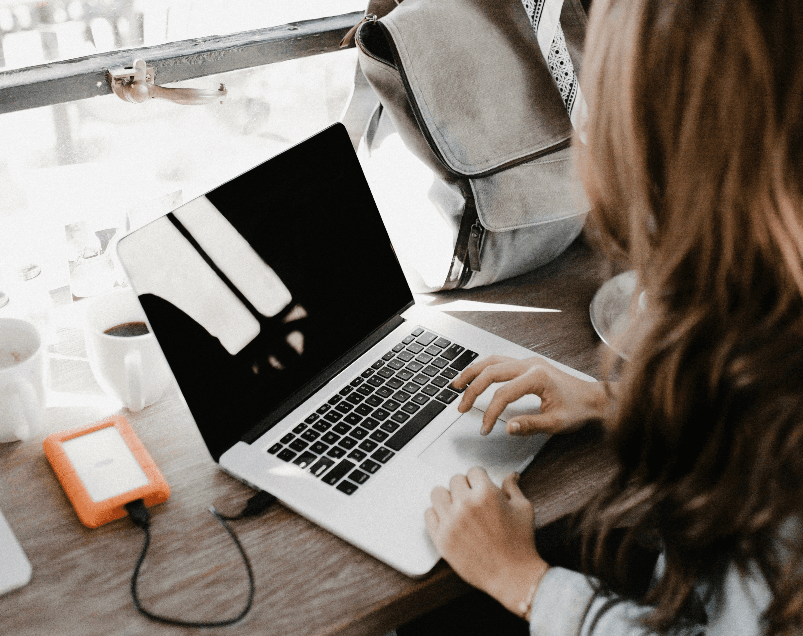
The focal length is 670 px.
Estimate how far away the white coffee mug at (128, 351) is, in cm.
72.5
